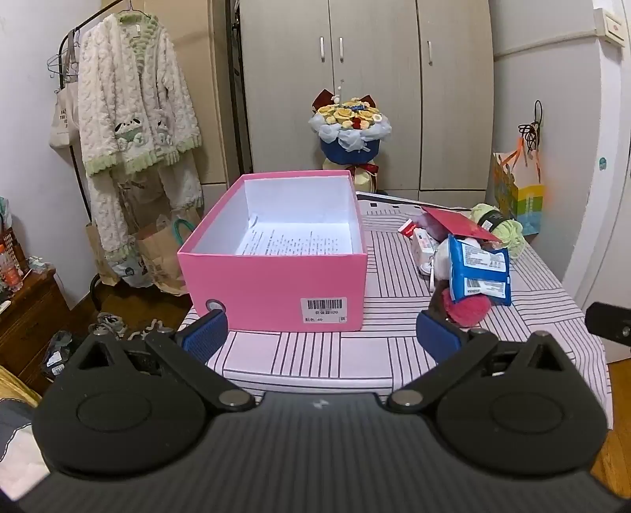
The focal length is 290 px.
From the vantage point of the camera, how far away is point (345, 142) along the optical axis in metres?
0.863

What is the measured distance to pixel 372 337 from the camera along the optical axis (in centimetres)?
32.8

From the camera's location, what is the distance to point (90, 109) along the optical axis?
66.3cm

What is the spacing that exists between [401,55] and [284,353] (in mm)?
1126

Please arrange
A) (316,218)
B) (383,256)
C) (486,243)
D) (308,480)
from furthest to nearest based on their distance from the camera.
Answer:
(316,218)
(383,256)
(486,243)
(308,480)

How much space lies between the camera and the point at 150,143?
0.916 m

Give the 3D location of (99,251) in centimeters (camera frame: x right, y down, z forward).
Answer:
(-114.1, 4.1, 122.4)

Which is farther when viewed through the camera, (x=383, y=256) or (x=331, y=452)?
(x=383, y=256)

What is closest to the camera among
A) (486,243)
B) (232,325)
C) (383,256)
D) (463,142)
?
(232,325)

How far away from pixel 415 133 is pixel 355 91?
0.294m

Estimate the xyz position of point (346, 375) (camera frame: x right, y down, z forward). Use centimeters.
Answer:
(2.9, 13.6, 28.2)

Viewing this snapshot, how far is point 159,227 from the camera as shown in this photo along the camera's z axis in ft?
3.831

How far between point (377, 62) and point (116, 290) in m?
1.807

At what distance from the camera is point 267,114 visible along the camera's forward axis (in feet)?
3.547

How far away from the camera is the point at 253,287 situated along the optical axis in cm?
30.5

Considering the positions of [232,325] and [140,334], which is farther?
[140,334]

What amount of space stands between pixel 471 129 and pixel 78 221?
6.499ft

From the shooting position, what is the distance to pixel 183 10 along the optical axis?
3.030ft

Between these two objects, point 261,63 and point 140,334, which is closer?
point 261,63

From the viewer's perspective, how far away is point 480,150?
110.9cm

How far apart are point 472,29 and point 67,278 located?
224.5cm

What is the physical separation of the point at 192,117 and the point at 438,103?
1.021 metres

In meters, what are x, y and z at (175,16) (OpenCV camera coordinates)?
(-0.663, -1.052, 0.937)
